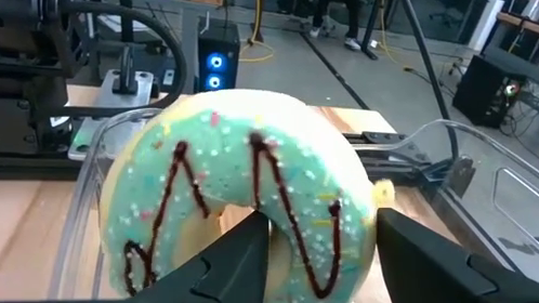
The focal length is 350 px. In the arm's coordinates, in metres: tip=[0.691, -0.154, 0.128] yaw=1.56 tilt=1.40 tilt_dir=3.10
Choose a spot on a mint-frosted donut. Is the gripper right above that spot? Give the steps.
Mint-frosted donut: pixel (239, 148)
Where the gripper would land: (331, 228)
Gap right in the image ≈ -0.030 m
Gap up in the image ≈ -0.001 m
Image right, in the arm's axes = (cos(yaw), sin(yaw)) = (cos(1.56), sin(1.56)) = (0.011, 1.000)
Image up, in the arm's axes = (-sin(yaw), cos(yaw)) = (-1.000, 0.011)
Move = gap right · image right + gap up · image up = -0.030 · (0.011, 1.000) + (-0.001) · (-1.000, 0.011) = (0.001, -0.030) m
Goal = tip + move = (0.691, -0.154) + (0.001, -0.030) = (0.692, -0.184) m
Distance to move = √(0.001² + (-0.030)²) = 0.030 m
Lined up (within 0.02 m)? 0.030 ≥ 0.02, so no
